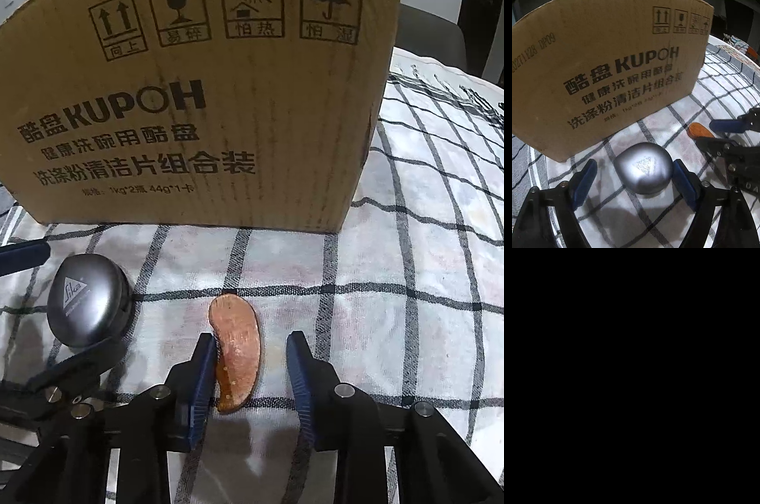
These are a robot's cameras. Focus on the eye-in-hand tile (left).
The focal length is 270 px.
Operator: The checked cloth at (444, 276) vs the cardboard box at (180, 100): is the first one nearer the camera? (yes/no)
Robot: No
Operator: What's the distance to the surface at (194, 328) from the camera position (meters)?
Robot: 0.130 meters.
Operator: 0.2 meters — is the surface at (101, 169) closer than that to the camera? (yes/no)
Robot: Yes
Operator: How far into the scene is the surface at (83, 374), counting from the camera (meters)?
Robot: 0.087 meters.
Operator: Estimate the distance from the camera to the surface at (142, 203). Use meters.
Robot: The depth is 0.142 meters.
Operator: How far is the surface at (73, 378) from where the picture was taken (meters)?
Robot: Depth: 0.081 meters.
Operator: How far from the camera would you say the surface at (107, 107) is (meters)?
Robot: Maybe 0.085 meters.
